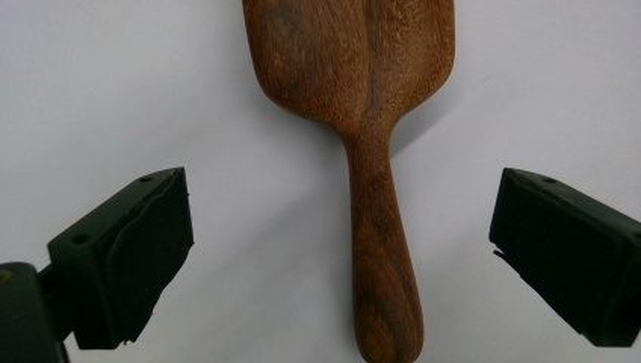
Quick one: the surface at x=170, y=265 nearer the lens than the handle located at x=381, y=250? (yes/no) Yes
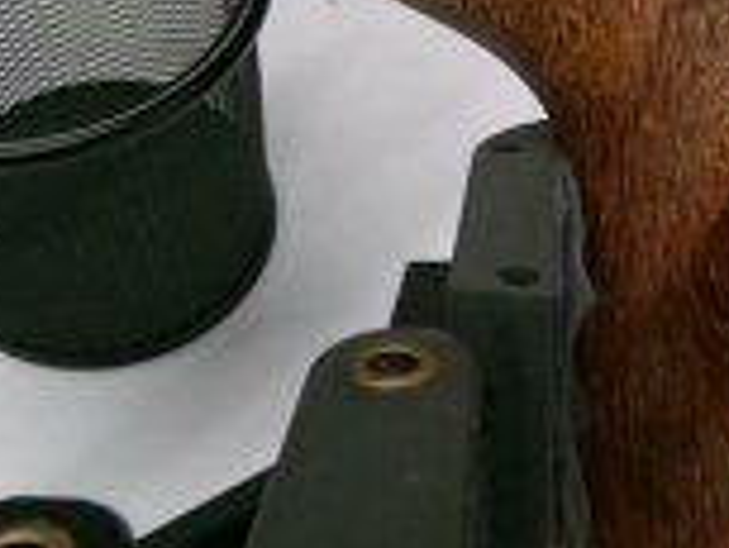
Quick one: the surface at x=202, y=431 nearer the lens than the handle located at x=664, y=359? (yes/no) No
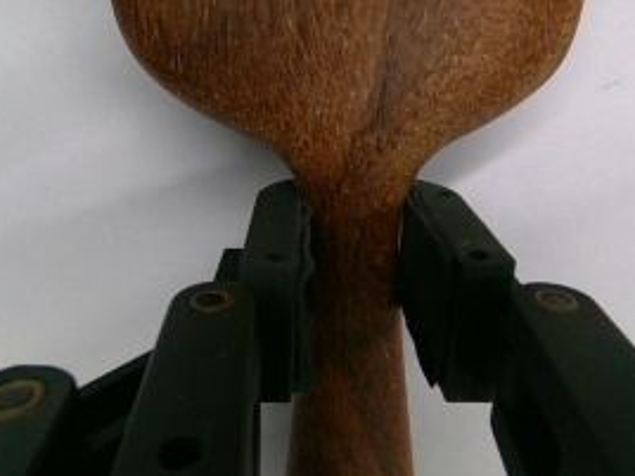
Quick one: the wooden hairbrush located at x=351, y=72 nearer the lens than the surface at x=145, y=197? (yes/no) Yes
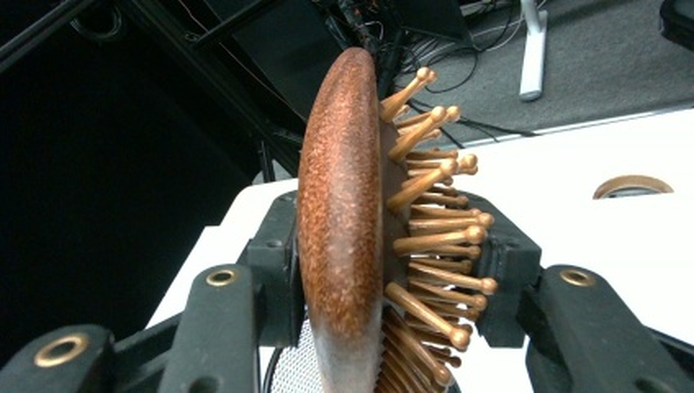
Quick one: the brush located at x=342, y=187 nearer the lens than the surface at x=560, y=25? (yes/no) Yes
